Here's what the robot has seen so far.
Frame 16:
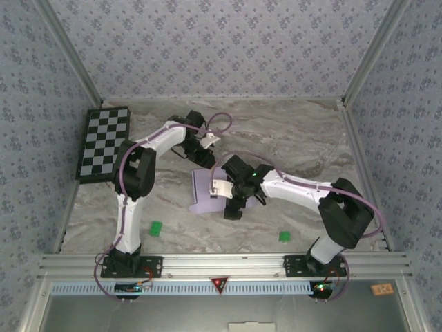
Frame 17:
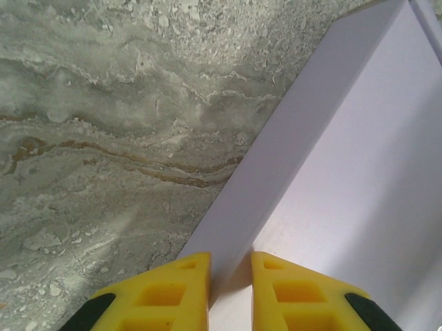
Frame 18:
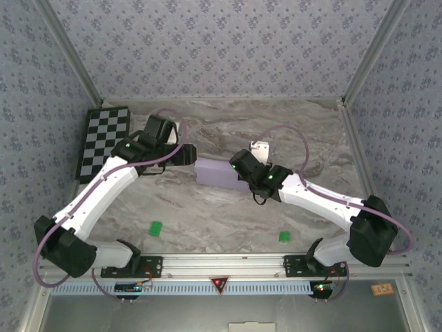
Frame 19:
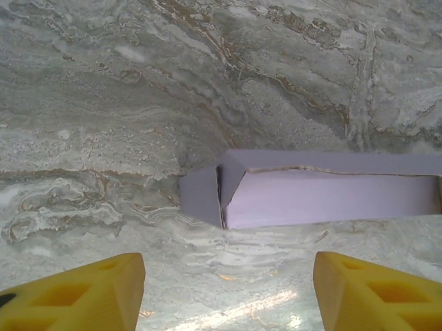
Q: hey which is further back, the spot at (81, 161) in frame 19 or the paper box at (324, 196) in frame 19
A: the spot at (81, 161) in frame 19
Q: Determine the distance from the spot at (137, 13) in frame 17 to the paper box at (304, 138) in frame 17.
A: approximately 7.7 cm
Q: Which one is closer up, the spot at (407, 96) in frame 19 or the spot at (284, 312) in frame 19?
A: the spot at (284, 312) in frame 19
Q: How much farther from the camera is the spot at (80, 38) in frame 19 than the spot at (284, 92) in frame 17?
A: 15.7 cm
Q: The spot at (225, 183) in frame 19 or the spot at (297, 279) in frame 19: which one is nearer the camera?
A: the spot at (225, 183) in frame 19
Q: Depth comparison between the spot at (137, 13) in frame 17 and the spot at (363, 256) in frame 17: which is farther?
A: the spot at (363, 256) in frame 17
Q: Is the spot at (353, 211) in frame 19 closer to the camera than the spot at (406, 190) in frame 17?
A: no
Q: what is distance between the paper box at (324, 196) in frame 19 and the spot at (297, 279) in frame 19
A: approximately 19.4 cm
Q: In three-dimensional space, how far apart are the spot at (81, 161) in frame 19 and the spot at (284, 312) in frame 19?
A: approximately 28.7 cm
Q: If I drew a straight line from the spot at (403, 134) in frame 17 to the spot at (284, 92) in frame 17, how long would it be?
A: approximately 5.8 cm
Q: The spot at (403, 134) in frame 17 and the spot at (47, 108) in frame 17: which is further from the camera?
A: the spot at (403, 134) in frame 17
